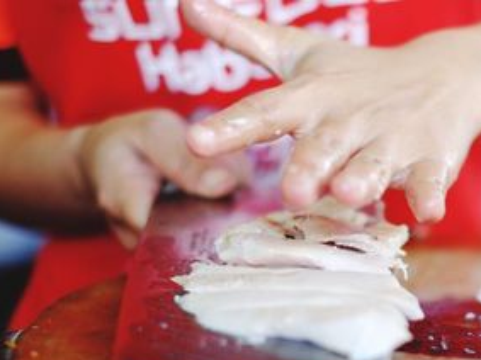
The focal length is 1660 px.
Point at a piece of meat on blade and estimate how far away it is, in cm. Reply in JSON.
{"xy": [316, 240], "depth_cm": 98.0}
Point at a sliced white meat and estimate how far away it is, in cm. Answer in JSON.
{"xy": [296, 284], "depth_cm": 91.9}
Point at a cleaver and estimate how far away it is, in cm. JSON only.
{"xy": [175, 330], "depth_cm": 88.6}
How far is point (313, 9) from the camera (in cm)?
125.2
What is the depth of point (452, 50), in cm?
109.8
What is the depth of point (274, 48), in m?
1.045
